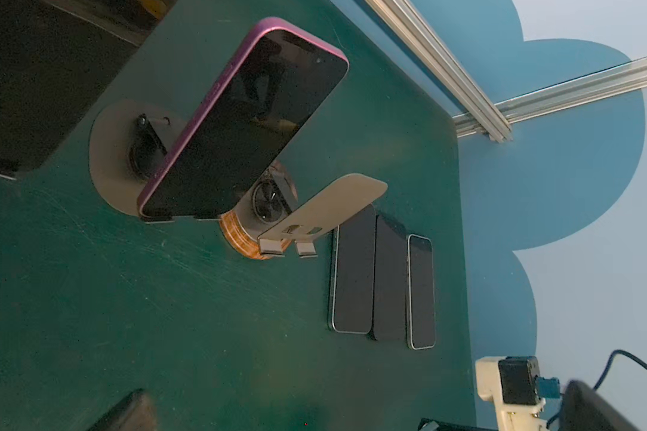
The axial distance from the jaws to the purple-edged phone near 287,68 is fifteen centimetres.
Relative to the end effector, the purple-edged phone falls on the left.
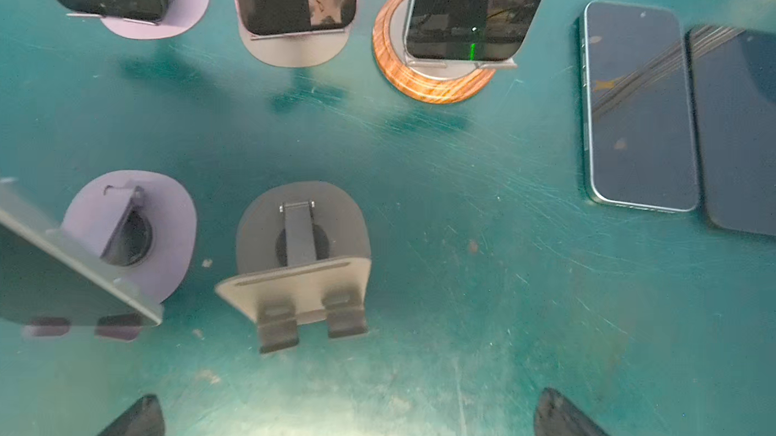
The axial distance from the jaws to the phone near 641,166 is seventeen centimetres.
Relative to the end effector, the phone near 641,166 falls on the right.
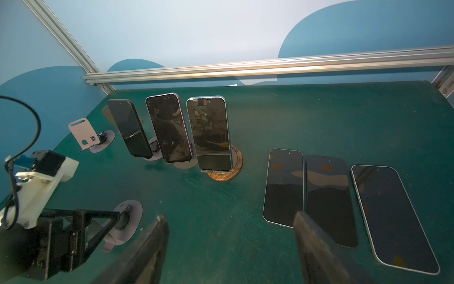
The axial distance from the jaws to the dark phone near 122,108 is twenty-eight centimetres.
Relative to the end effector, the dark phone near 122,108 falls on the left.
